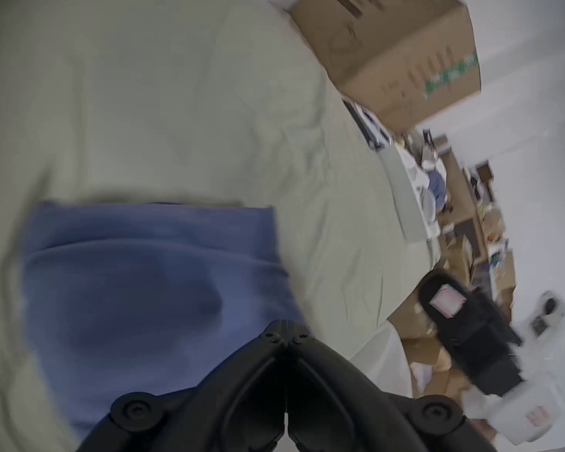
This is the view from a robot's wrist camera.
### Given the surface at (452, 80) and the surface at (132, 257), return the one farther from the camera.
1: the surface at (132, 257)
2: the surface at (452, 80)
2: the surface at (452, 80)

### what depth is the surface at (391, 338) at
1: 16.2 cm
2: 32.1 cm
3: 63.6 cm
2: 32.1 cm

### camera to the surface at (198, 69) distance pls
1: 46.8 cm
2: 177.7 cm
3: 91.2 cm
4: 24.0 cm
4: 24.0 cm

